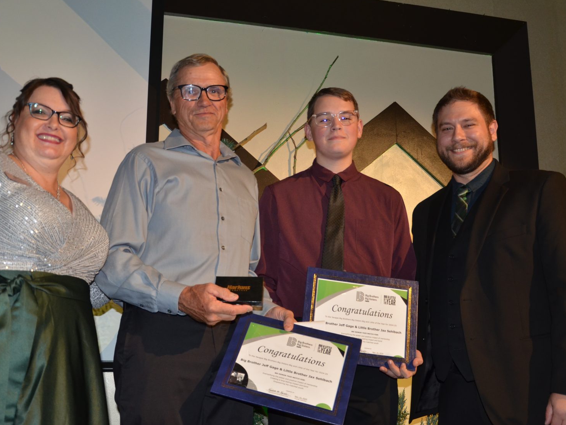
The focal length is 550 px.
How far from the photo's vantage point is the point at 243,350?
6.39 feet

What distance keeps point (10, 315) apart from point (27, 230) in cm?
29

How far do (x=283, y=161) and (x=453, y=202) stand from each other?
1.14 m

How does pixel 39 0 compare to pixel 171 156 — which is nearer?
pixel 171 156

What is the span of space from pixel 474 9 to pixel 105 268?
301 cm

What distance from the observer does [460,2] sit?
3.70 m

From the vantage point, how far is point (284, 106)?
3360 millimetres

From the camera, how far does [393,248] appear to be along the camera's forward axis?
101 inches

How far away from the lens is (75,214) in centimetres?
209

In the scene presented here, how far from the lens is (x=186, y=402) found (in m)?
1.97

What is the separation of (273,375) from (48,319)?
767 mm

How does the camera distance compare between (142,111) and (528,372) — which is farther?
(142,111)

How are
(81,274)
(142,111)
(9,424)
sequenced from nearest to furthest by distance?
1. (9,424)
2. (81,274)
3. (142,111)

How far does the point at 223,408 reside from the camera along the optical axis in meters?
2.06

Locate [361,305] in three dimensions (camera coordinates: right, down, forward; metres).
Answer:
(0.30, 0.36, 2.15)

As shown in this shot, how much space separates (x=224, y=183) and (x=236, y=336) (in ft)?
2.16

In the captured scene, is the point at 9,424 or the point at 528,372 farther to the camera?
the point at 528,372

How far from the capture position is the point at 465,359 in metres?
2.18

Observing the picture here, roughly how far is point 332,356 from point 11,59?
2.41 meters

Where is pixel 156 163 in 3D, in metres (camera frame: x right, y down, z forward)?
(-0.50, -0.20, 2.23)

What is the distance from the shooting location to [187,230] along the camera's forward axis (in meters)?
2.15

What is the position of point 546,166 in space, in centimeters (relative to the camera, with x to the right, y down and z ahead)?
(171, -30, 355)

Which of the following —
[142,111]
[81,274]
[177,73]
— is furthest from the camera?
[142,111]
